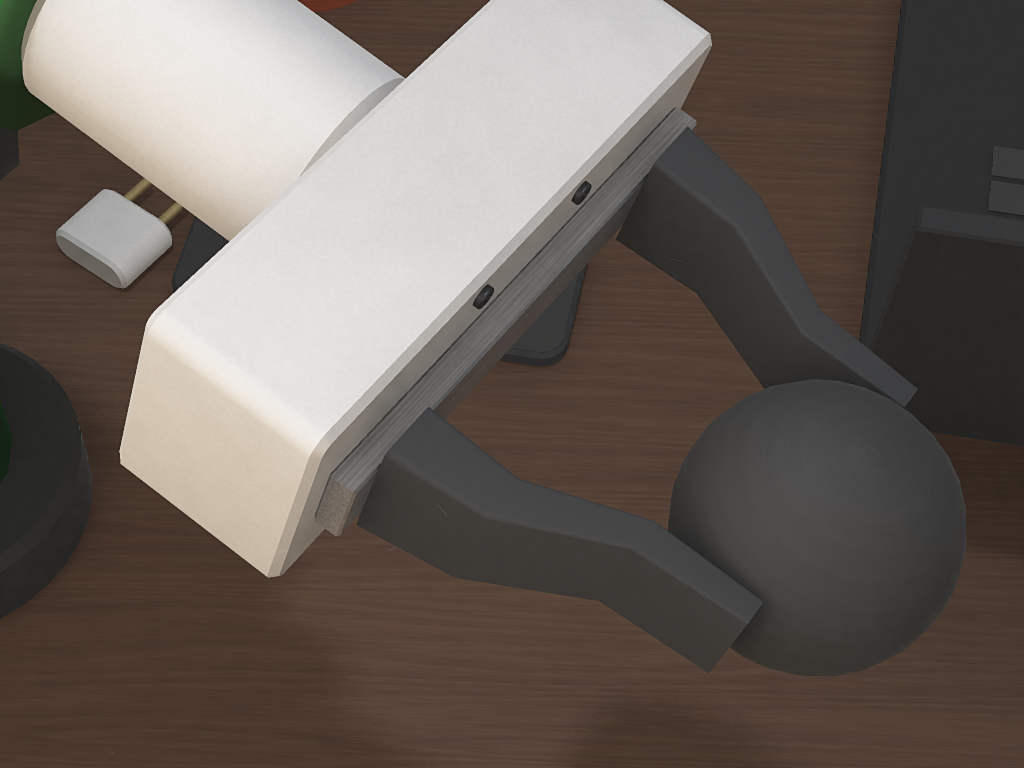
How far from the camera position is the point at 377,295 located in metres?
0.389

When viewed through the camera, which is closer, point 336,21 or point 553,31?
point 553,31

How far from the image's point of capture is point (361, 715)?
0.765 meters

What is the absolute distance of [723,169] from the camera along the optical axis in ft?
1.455

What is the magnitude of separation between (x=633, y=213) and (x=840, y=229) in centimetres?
45.4

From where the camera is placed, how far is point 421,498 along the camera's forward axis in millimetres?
392

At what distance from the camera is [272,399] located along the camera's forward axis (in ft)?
1.222

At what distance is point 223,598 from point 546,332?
16.5cm

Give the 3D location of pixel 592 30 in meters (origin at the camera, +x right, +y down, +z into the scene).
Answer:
(0.016, -0.071, 0.437)

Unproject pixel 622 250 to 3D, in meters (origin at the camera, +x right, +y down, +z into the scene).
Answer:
(0.045, -0.054, 0.886)

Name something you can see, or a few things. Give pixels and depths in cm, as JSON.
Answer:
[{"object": "ball", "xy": [825, 523], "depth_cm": 39.1}]

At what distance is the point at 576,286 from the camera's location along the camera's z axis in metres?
0.865

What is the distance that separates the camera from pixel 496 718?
30.09 inches

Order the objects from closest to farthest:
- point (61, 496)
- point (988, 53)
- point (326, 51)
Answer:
point (326, 51) < point (61, 496) < point (988, 53)

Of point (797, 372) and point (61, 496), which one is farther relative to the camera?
point (61, 496)

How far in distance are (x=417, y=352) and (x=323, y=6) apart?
1.967 feet

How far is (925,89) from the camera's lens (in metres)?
0.921

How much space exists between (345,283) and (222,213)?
0.150 ft
